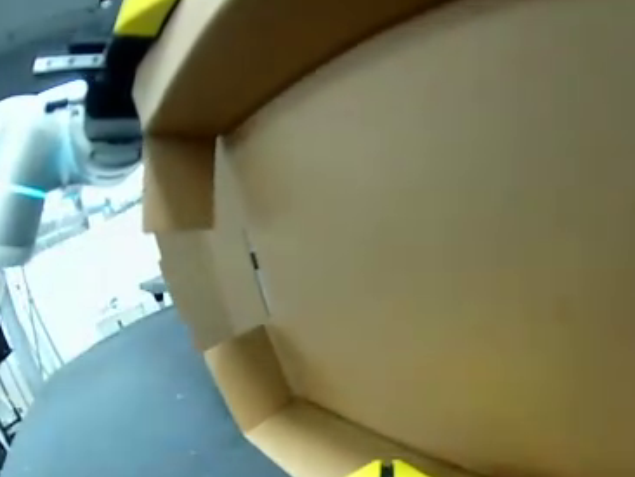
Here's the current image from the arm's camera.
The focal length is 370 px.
Going straight from the surface at (500, 406) to the surface at (130, 292) covers 302.0 cm.
The image puts the surface at (500, 406) at a depth of 8.0 cm.
Relative to the camera, the surface at (389, 446) sits at a depth of 12.1 cm.
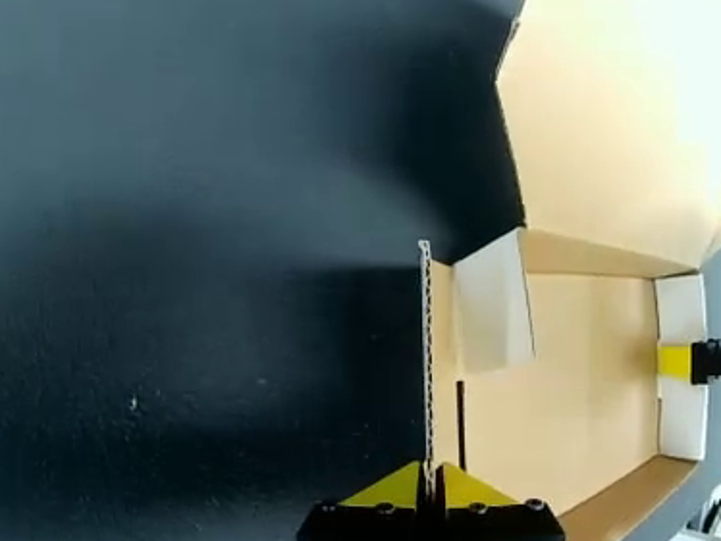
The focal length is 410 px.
Going straight from the surface at (120, 226) to the surface at (378, 116) covers 10.9 cm.
The image puts the surface at (569, 499) at a depth of 17.7 cm.
Relative to the camera, the surface at (126, 203) sits at a depth of 12.1 cm.
